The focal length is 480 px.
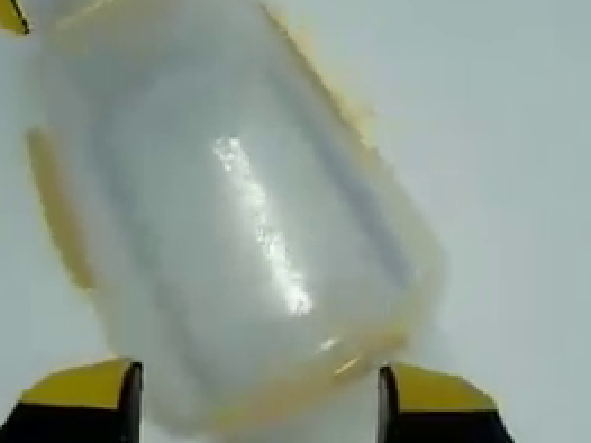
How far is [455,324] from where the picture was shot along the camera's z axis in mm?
207

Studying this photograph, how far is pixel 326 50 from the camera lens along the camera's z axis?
9.69 inches

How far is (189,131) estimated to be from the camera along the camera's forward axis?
0.788ft

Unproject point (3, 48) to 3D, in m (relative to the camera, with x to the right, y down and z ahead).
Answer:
(-0.204, -0.115, 0.269)

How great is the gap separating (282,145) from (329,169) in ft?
0.089

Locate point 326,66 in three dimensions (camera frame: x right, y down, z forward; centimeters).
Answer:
(1.8, -8.2, 24.3)

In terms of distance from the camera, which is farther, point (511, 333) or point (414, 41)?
point (414, 41)

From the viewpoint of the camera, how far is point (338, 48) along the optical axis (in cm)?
24.6

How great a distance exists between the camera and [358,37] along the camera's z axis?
246 millimetres

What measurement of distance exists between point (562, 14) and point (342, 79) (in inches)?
5.98

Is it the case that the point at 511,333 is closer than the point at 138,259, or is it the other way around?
the point at 511,333

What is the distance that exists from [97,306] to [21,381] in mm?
65

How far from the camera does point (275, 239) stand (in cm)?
22.4

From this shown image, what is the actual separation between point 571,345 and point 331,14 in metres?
0.221

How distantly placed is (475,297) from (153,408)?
0.518 feet

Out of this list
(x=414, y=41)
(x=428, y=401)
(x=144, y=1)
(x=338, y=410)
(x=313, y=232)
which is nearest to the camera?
(x=428, y=401)

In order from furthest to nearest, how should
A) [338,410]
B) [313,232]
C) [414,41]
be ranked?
[414,41] > [313,232] > [338,410]

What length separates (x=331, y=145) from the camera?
0.764ft

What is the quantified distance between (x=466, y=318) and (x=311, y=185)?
0.098 metres

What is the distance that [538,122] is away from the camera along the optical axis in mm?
226

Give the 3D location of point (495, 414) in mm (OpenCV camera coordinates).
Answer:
(41, 41, 85)

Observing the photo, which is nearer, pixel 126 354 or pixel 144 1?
pixel 126 354

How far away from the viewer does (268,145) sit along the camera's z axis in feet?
0.772
